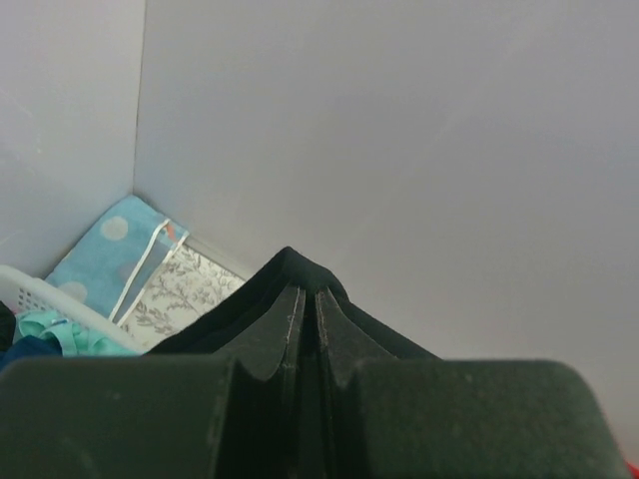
### Tell me: the spot at pixel (616, 159) or the spot at pixel (418, 402), which is nearer the camera?
The spot at pixel (418, 402) is in front.

### Taking the spot at pixel (247, 91) as the reference, how far behind it is the spot at pixel (138, 109) in depth in cm?
The spot at pixel (138, 109) sits 8.2 cm further back.

### the depth at the spot at pixel (568, 75) in cm?
37.1 cm, roughly.

